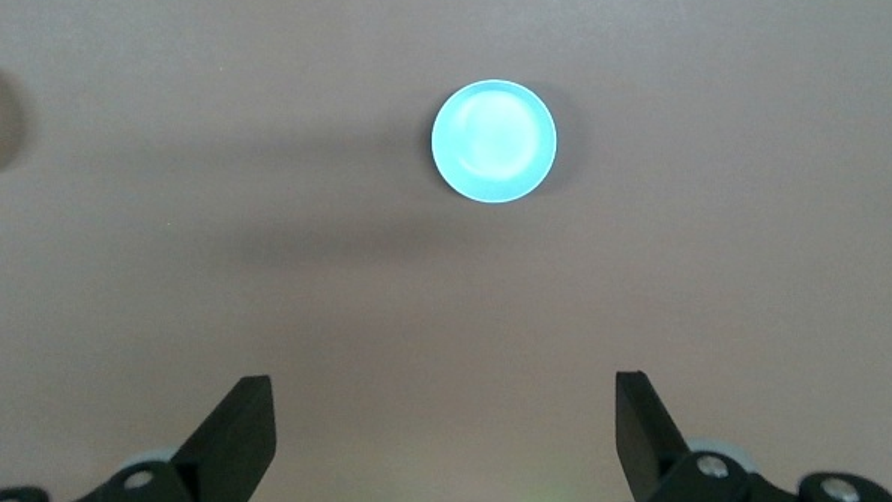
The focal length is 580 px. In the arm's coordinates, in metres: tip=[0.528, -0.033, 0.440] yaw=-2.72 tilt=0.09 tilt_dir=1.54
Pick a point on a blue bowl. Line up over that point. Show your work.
Blue bowl: pixel (495, 131)
Where the gripper would land: (484, 146)
Gap right in the picture ≈ 0.011 m
Gap up in the picture ≈ 0.016 m
Picture right, in the arm's axes = (cos(yaw), sin(yaw)) = (cos(-2.72), sin(-2.72)) = (-0.912, -0.409)
Picture up, in the arm's axes = (-sin(yaw), cos(yaw)) = (0.409, -0.912)
Move = gap right · picture right + gap up · picture up = 0.011 · (-0.912, -0.409) + 0.016 · (0.409, -0.912) = (-0.003, -0.019) m
Goal = tip + move = (0.528, -0.033) + (-0.003, -0.019) = (0.525, -0.052) m
Length of the move = √((-0.003)² + (-0.019)²) = 0.019 m
Lined up to begin with (within 0.02 m)? 0.019 < 0.02, so yes
